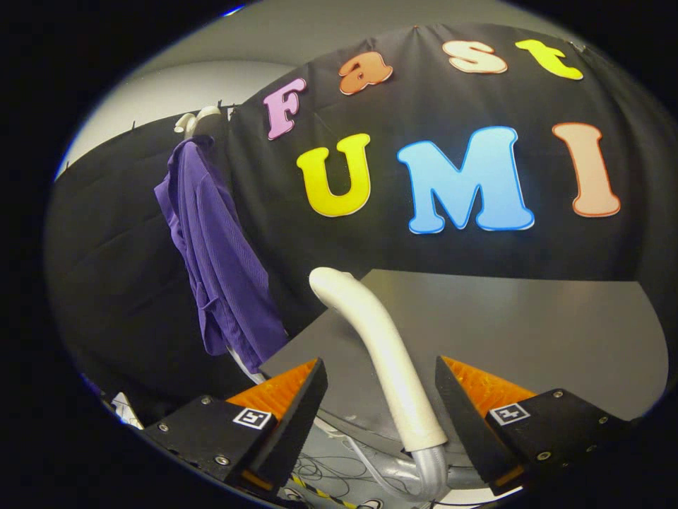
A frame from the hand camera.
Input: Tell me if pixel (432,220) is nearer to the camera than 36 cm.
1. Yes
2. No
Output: 2
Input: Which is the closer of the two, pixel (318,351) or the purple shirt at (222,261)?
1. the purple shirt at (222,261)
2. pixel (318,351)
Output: 2
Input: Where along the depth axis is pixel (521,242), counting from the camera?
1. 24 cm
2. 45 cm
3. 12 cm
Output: 2
